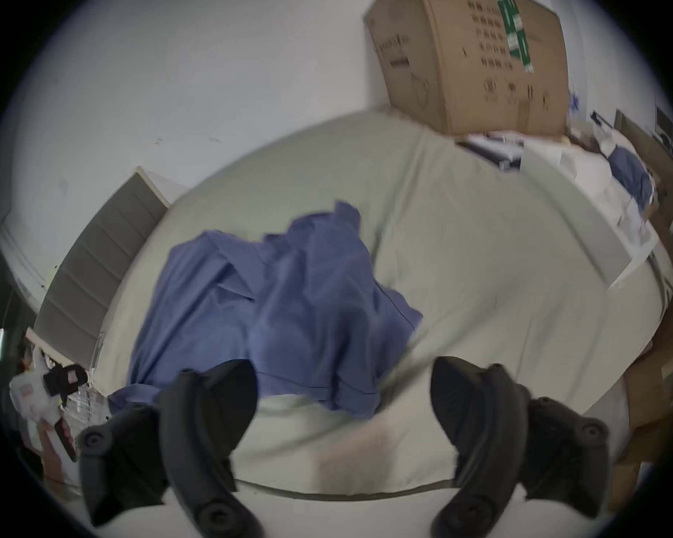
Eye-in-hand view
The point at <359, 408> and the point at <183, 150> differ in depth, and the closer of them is the point at <359, 408>.
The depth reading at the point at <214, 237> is 14 inches.
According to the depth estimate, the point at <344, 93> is 30 inches from the camera.
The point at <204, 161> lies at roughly 37 inches from the camera.
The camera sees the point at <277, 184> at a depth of 20 inches.
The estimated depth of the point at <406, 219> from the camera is 11 inches.
